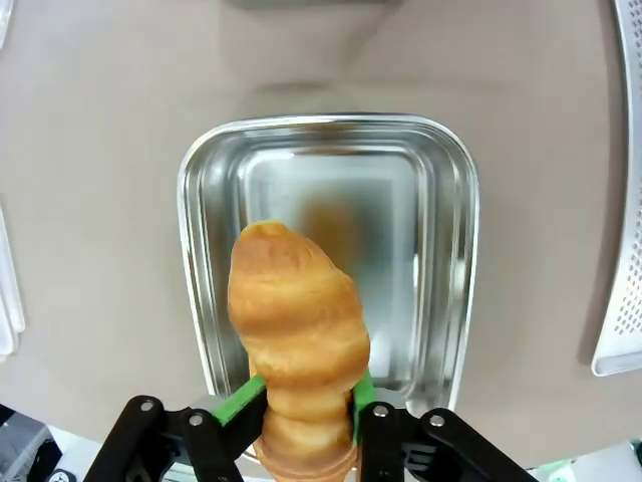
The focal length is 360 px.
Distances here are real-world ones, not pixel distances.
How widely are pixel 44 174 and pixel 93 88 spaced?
78 mm

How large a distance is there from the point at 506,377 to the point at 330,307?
190 mm

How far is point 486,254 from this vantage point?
0.200 meters

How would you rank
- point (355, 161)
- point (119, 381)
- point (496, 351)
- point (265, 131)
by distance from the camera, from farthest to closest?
1. point (119, 381)
2. point (496, 351)
3. point (355, 161)
4. point (265, 131)

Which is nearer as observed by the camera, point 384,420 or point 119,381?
point 384,420

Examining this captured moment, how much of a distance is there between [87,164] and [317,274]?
0.193 meters

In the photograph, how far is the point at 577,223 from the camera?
0.188 metres

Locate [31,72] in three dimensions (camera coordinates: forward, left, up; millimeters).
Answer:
(185, 218, 131)

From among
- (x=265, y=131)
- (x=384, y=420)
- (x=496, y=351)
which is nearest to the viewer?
(x=384, y=420)

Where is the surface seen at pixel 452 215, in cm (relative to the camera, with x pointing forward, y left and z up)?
(16.3, -6.1, 1.5)

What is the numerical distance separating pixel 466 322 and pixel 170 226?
0.177 metres

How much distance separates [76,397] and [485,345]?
367mm

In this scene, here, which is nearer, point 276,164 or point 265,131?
point 265,131

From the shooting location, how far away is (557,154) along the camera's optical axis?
0.177 metres

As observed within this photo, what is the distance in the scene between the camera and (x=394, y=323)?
0.695ft

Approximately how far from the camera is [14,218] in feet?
0.738

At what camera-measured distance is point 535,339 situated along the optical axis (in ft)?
0.706

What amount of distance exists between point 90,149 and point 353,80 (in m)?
0.173

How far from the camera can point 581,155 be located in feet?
0.573

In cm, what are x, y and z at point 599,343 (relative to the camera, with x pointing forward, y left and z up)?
(20.8, -20.6, -7.1)

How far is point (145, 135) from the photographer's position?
196 mm

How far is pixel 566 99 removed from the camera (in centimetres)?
16.6

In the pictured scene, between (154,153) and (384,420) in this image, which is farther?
(154,153)
